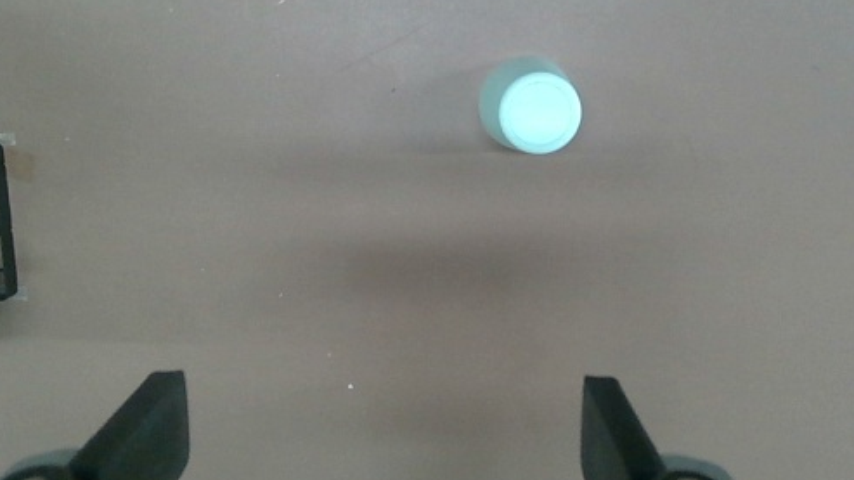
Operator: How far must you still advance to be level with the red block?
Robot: Not found.
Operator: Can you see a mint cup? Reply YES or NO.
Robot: YES.
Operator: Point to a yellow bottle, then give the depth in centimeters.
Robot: Not found.
